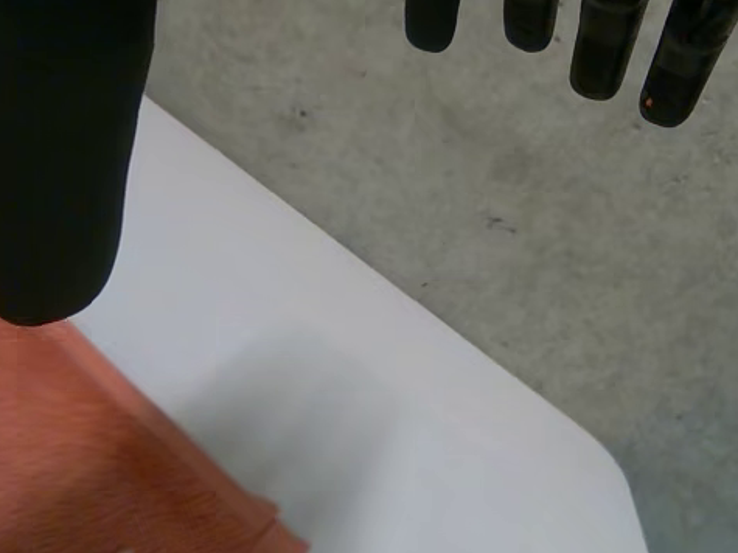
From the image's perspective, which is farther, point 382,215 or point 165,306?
point 382,215

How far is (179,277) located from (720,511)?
54.6 centimetres

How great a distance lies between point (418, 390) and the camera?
0.44 m

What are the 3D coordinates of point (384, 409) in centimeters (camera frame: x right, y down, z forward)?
(1.0, 8.3, 38.6)

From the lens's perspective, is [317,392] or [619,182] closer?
[317,392]

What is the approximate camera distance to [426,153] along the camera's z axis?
21.47 inches

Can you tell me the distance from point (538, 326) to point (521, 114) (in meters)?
0.20

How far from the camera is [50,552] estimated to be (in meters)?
0.20

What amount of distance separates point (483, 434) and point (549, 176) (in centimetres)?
23.2

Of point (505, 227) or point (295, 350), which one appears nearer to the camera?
point (295, 350)

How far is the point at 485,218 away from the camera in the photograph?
0.55 m

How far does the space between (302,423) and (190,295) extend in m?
0.11

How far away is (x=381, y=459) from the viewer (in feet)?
1.12

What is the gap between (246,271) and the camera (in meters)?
0.44

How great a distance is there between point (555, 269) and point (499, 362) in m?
0.10

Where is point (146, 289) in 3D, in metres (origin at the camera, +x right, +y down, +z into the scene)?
(-0.124, 0.007, 0.353)

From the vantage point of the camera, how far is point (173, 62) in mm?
576

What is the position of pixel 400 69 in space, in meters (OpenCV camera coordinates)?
(0.028, -0.181, 0.531)

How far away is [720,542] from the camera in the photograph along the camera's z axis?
1.914ft

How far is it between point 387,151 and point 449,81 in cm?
8.2

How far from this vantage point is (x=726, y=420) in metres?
0.55
